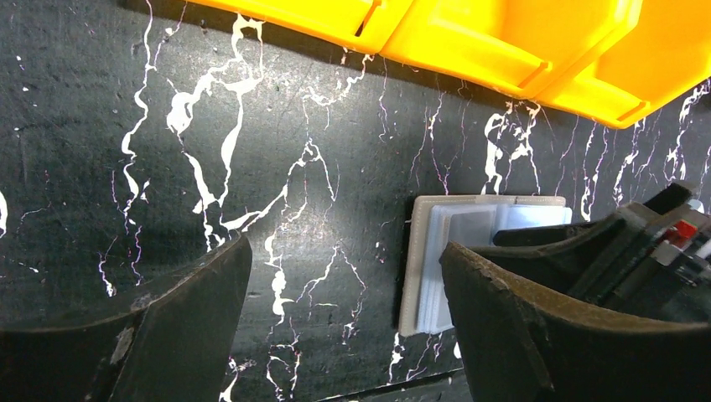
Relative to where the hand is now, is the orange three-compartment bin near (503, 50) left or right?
right
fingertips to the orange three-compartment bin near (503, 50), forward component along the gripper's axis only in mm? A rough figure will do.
about 118 mm
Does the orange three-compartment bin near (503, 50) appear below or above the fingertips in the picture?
above
